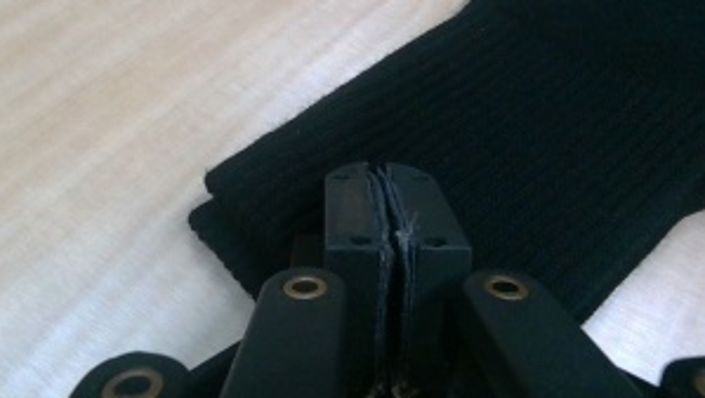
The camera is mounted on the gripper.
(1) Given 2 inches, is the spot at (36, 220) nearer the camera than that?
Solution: No.
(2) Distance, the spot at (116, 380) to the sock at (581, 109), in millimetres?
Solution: 112 millimetres.
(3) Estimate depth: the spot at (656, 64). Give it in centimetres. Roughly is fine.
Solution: 13 centimetres.
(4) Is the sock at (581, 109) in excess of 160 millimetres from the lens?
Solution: No.
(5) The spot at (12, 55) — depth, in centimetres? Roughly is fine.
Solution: 14 centimetres.
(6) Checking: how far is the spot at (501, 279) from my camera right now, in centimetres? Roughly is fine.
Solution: 8 centimetres.
